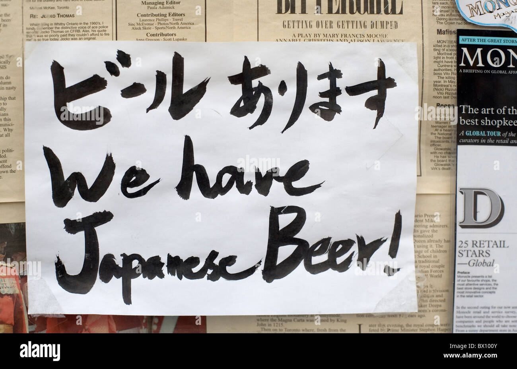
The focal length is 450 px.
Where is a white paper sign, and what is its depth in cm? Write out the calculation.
Position in the image: (205, 187)
Edges: (28, 175), (415, 178)
Size in the image = sqrt((415 - 28)**2 + (178 - 175)**2) = 387 px
Physical size ~ 29.5 cm
Distance = focal length * physical size / size in the image = 450 * 29.5 / 387 = 34.3 cm
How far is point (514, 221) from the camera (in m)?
0.351
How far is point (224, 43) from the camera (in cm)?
33.9
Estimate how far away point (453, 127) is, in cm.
35.2
